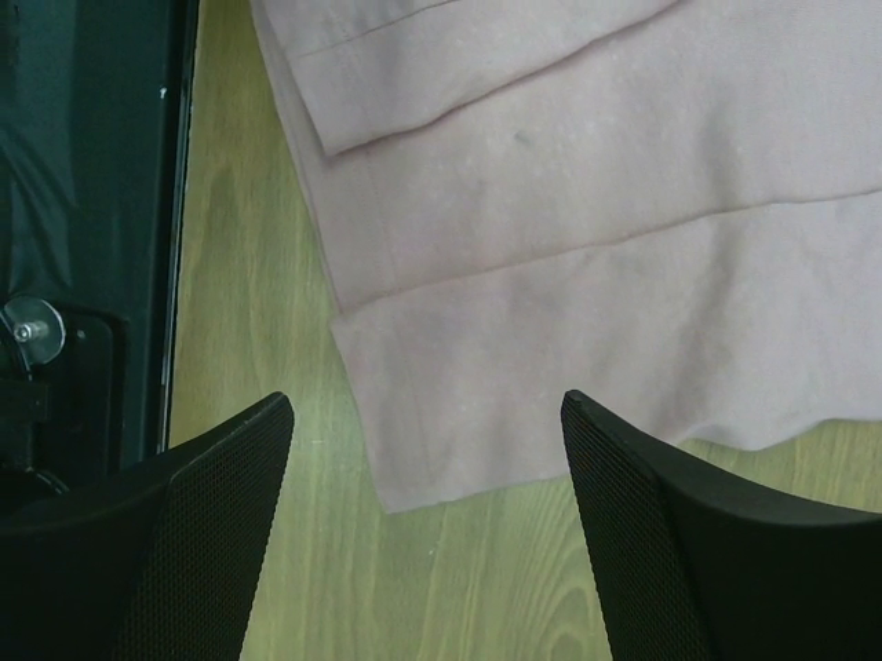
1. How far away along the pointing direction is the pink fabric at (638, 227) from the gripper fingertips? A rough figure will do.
Still 9 cm.
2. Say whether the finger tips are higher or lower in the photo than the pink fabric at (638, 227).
The finger tips are lower in the photo.
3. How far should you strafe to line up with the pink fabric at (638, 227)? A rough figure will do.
Close to 8 cm right.
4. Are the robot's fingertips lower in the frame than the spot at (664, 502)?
No.
